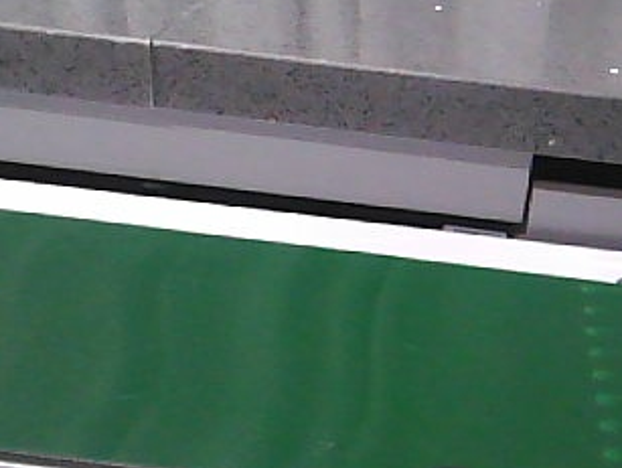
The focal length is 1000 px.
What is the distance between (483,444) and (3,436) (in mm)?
140

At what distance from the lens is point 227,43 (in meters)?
0.580

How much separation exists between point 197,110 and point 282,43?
63 millimetres

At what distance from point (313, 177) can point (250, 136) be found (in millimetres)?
44

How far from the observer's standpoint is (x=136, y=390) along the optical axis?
319 mm

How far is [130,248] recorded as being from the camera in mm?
405

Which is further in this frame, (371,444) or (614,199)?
(614,199)

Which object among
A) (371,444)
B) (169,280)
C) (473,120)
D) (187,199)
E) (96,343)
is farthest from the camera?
(187,199)

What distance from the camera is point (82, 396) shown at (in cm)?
31.6

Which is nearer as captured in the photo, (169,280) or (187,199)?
(169,280)

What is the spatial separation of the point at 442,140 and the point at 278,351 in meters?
0.256

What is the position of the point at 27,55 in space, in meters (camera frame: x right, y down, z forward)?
(-0.157, -0.099, 0.585)

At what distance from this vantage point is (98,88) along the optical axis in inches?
23.08

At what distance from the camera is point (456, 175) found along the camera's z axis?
58.7 cm

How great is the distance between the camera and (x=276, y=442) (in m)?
0.296

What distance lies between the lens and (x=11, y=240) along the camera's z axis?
1.339 ft

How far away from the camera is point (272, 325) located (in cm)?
35.6

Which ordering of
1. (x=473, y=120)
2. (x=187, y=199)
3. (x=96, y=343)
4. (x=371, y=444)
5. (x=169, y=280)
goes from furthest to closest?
(x=187, y=199), (x=473, y=120), (x=169, y=280), (x=96, y=343), (x=371, y=444)

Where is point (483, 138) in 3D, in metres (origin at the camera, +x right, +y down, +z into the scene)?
(0.097, -0.054, 0.559)

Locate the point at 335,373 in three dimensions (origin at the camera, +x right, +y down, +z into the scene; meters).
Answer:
(0.008, 0.046, 0.330)

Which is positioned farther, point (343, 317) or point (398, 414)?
point (343, 317)

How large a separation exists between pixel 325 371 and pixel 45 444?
9.0 cm

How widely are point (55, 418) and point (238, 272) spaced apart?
10.6cm
